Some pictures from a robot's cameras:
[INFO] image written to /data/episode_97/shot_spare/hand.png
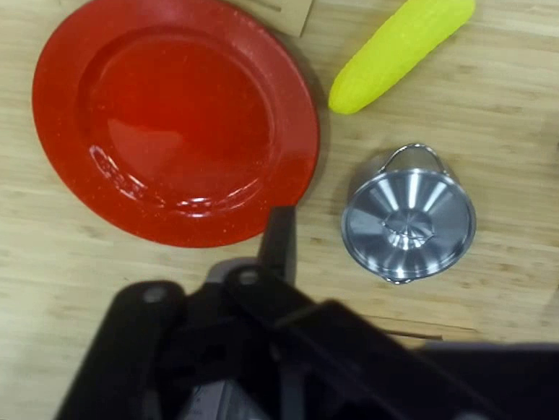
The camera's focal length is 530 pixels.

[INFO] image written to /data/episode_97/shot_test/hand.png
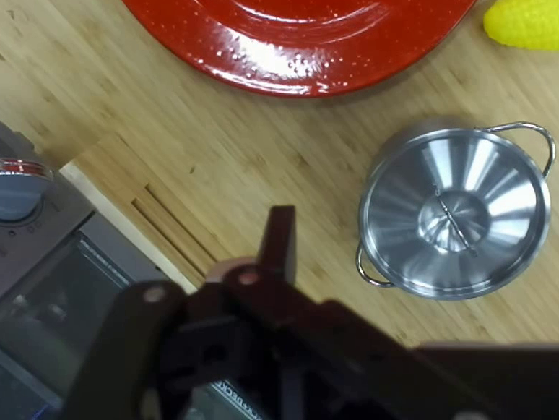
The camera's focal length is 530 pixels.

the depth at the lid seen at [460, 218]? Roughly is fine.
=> 13in
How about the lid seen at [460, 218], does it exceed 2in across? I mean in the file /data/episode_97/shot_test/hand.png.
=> yes
